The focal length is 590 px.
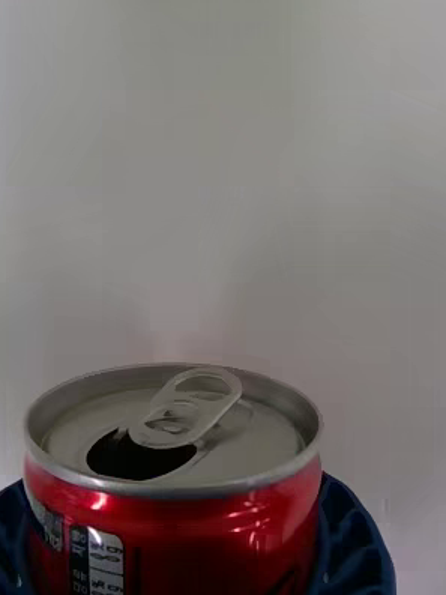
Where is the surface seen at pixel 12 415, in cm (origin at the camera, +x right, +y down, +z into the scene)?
(-5.6, 3.2, 15.4)

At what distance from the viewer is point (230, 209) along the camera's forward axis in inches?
5.63

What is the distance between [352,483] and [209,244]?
68 mm

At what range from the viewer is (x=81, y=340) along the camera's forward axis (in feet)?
0.492

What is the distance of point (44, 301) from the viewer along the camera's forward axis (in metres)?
0.150

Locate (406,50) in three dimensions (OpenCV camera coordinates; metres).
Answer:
(0.041, -0.056, 0.135)

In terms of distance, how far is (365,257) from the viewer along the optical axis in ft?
0.466

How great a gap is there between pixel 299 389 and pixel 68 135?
0.085 m

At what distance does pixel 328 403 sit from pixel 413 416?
20mm

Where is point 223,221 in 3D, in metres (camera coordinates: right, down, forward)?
(0.000, -0.018, 0.143)

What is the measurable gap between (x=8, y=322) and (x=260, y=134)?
0.080 m

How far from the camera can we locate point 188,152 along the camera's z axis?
0.142 meters

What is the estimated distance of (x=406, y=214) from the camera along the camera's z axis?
0.460ft

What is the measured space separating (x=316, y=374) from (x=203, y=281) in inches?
1.40

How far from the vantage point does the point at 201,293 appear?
0.146 meters

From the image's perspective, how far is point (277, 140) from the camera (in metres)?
0.140

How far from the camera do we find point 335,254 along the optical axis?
143mm
